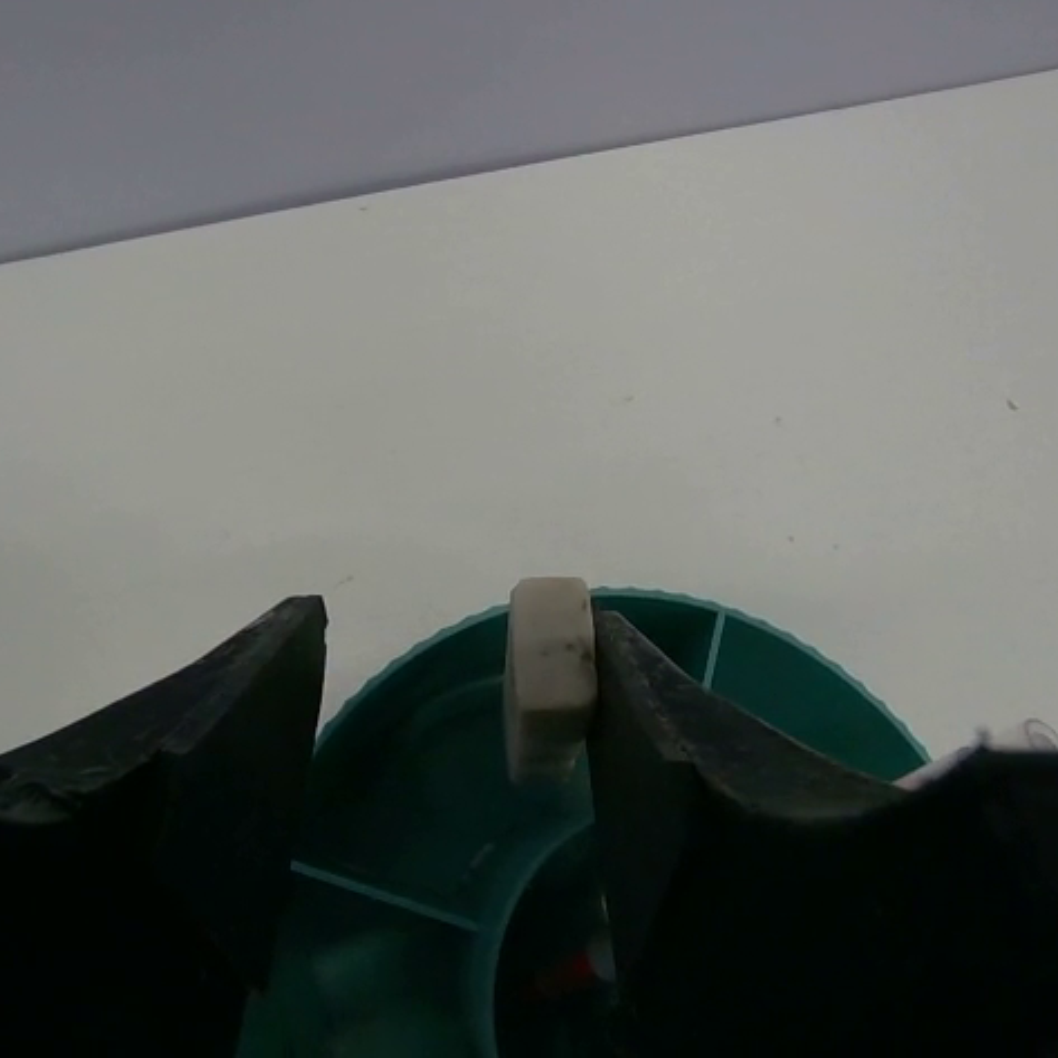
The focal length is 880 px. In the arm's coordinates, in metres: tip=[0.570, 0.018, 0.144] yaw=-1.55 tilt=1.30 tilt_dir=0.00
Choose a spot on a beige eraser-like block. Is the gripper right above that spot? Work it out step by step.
Beige eraser-like block: at (549, 676)
Where the gripper would land: (440, 676)
Error right in the image ≈ 0.014 m
Error up in the image ≈ -0.013 m
Image right, in the arm's axes = (cos(yaw), sin(yaw)) = (cos(-1.55), sin(-1.55)) = (0.021, -1.000)
Image up, in the arm's axes = (-sin(yaw), cos(yaw)) = (1.000, 0.021)
Move = error right * image right + error up * image up = 0.014 * (0.021, -1.000) + (-0.013) * (1.000, 0.021) = (-0.013, -0.014) m
New position = tip + move = (0.570, 0.018) + (-0.013, -0.014) = (0.557, 0.004) m
Distance to move = sqrt((-0.013)^2 + (-0.014)^2) = 0.019 m
Lined up (within 0.02 m)? 0.019 < 0.02, so yes
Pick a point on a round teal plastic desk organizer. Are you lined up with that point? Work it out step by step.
Round teal plastic desk organizer: at (405, 846)
Where the gripper would land: (440, 676)
Error right in the image ≈ -0.006 m
Error up in the image ≈ -0.031 m
Image right, in the arm's axes = (cos(yaw), sin(yaw)) = (cos(-1.55), sin(-1.55)) = (0.021, -1.000)
Image up, in the arm's axes = (-sin(yaw), cos(yaw)) = (1.000, 0.021)
Move = error right * image right + error up * image up = -0.006 * (0.021, -1.000) + (-0.031) * (1.000, 0.021) = (-0.031, 0.005) m
New position = tip + move = (0.570, 0.018) + (-0.031, 0.005) = (0.539, 0.023) m
Distance to move = sqrt((-0.031)^2 + 0.005^2) = 0.031 m
Lined up (within 0.02 m)? 0.031 >= 0.02, so no
